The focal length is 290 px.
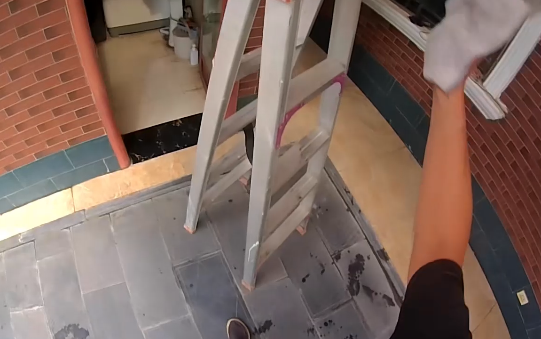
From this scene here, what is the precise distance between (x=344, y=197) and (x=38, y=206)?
6.811 feet

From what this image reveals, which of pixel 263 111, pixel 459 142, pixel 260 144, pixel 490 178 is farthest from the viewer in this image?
pixel 490 178

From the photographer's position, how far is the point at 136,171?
1.727 metres

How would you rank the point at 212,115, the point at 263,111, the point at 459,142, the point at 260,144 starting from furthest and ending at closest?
1. the point at 212,115
2. the point at 260,144
3. the point at 263,111
4. the point at 459,142

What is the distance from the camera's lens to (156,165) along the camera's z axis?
5.793 ft

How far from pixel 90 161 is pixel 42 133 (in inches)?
15.64

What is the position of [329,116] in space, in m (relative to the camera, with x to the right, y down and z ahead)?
(0.208, -0.187, 0.986)

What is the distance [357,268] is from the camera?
1647 mm

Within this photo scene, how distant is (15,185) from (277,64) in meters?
1.794

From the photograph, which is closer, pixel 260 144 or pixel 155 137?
pixel 260 144

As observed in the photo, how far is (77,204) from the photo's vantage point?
1.504 metres

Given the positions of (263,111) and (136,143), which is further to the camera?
(136,143)

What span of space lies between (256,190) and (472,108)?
160.4cm

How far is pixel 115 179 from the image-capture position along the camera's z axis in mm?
1661

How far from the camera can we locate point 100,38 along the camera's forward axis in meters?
2.399

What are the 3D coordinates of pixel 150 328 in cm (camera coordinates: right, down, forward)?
(-62.4, 82.4, 124.4)

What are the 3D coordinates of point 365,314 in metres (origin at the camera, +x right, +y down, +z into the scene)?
(0.568, 0.838, 1.467)

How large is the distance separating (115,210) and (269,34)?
151.8 cm

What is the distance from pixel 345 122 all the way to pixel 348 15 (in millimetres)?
1518

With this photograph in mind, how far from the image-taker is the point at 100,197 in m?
1.569

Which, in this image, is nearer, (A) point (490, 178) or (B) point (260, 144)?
(B) point (260, 144)

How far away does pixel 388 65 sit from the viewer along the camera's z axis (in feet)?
7.055

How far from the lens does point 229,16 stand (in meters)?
0.546
